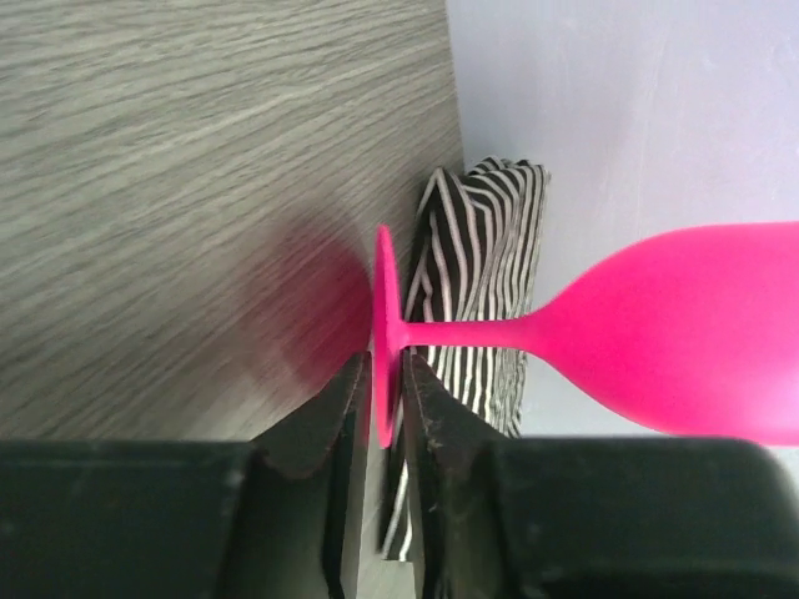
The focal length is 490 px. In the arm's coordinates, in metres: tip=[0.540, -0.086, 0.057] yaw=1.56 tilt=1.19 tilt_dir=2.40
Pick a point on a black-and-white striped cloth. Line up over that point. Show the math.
Black-and-white striped cloth: pixel (481, 250)
Where the gripper would land: (383, 363)
Error right in the image ≈ 0.088 m
Error up in the image ≈ 0.035 m
Image right, in the arm's axes = (cos(yaw), sin(yaw)) = (cos(1.56), sin(1.56)) = (0.011, 1.000)
Image up, in the arm's axes = (-sin(yaw), cos(yaw)) = (-1.000, 0.011)
Move = error right · image right + error up · image up = 0.088 · (0.011, 1.000) + 0.035 · (-1.000, 0.011) = (-0.034, 0.088) m
New position = tip + move = (0.540, -0.086) + (-0.034, 0.088) = (0.506, 0.002) m
Distance to move = √((-0.034)² + 0.088²) = 0.094 m
Lined up already (within 0.02 m)? 0.094 ≥ 0.02, so no
